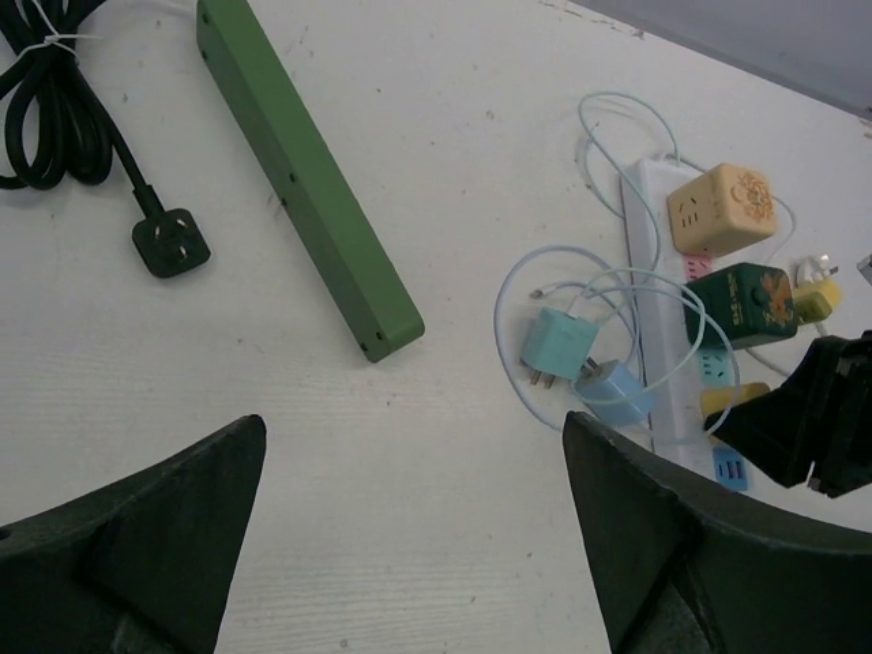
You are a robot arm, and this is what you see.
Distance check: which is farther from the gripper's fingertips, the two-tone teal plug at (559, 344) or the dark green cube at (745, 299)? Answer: dark green cube
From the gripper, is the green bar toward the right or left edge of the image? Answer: left
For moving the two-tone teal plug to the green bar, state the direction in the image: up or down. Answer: up
